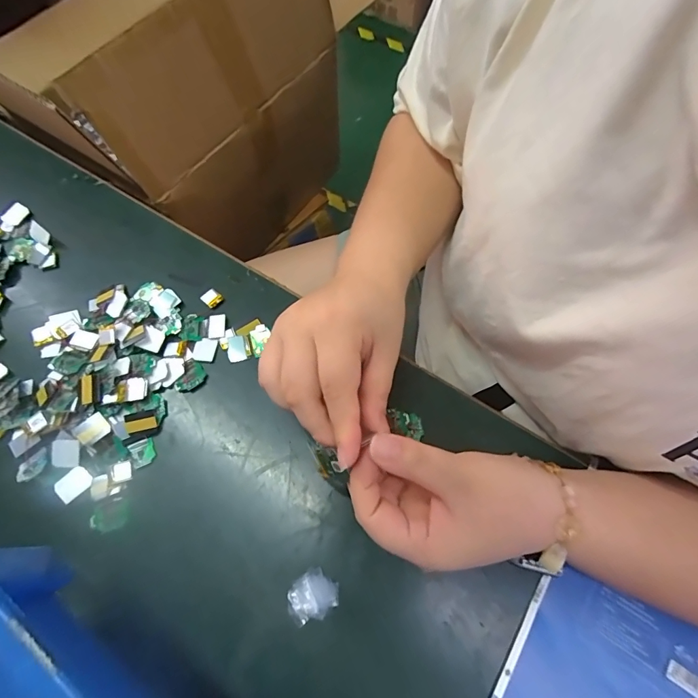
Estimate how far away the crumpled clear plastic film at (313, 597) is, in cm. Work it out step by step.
Opposite edges: (295, 622), (338, 583)
Real size ≈ 3.8 cm
Apparent size = sqrt((338 - 295)^2 + (622 - 583)^2) = 58 px
Focal length ≈ 410 px
Distance = focal length * real size / apparent size = 410 * 3.8 / 58 = 26.9 cm
